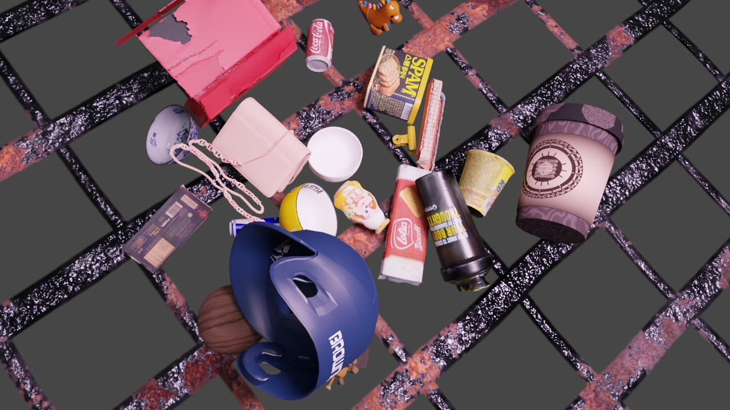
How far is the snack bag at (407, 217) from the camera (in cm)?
98.5
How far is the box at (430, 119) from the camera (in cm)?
103.9
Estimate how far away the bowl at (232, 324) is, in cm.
89.1
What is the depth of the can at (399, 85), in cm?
104.3
